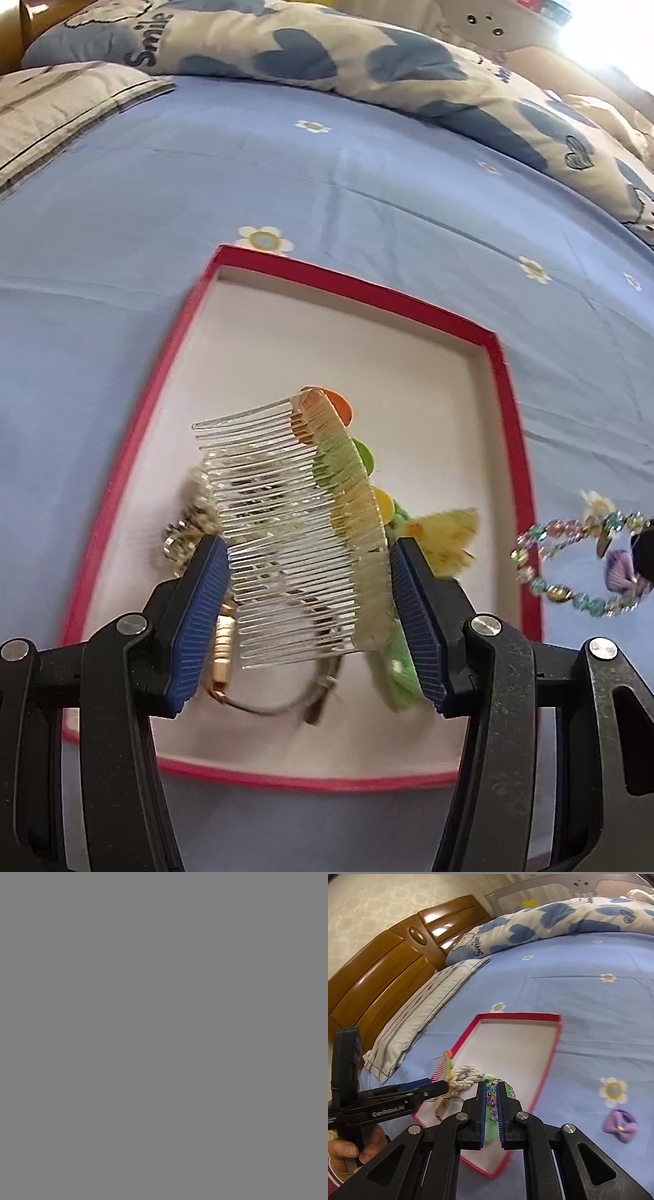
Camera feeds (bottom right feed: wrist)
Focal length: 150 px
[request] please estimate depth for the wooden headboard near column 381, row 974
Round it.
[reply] 70 cm
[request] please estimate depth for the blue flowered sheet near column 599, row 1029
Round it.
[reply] 23 cm
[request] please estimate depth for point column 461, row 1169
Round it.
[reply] 16 cm
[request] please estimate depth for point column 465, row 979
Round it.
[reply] 68 cm
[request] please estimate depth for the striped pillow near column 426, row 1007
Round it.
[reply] 57 cm
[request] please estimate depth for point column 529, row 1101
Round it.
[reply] 21 cm
